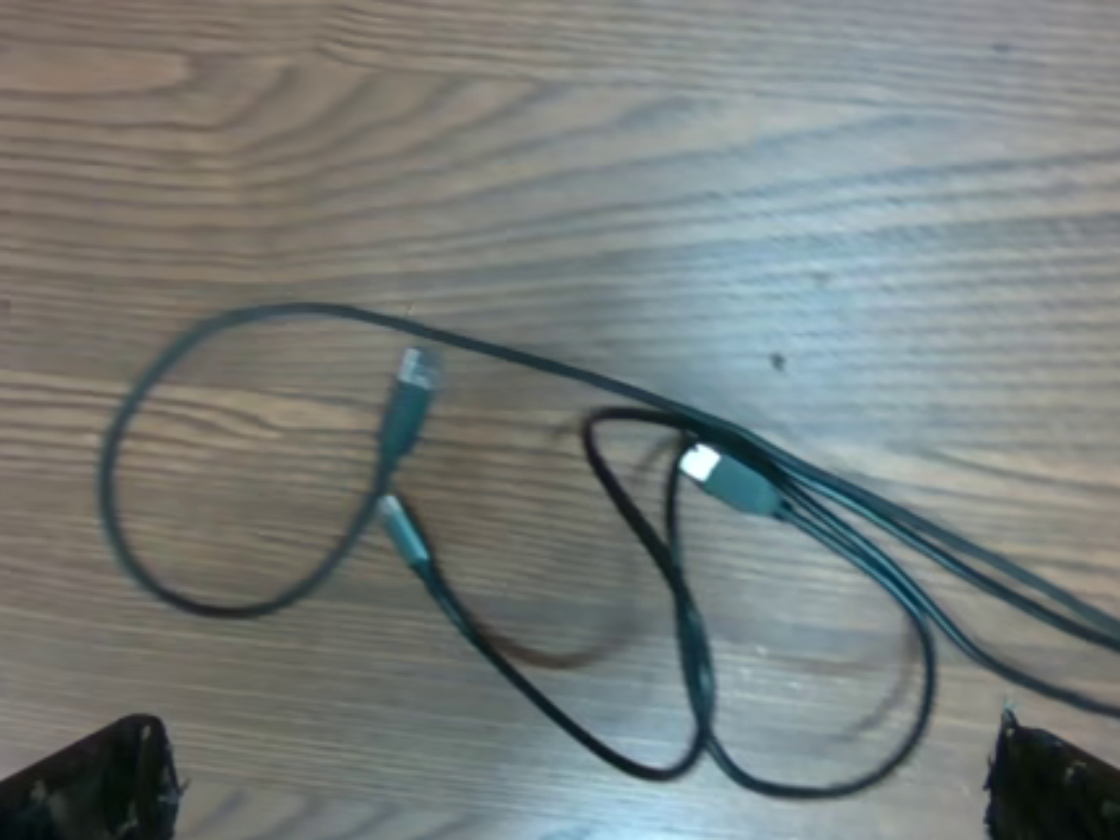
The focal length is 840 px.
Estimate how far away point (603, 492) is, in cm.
32.2
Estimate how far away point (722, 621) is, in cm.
32.6
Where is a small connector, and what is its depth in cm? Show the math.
Position in the image: (725, 476)
Opposite edges: (686, 454), (777, 509)
Span in pixels = √((777 - 686)² + (509 - 454)²) = 106 px
Physical span ≈ 4.0 cm
Depth = focal length × physical span / span in pixels = 840 × 4.0 / 106 = 31.7 cm
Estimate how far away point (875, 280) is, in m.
0.31
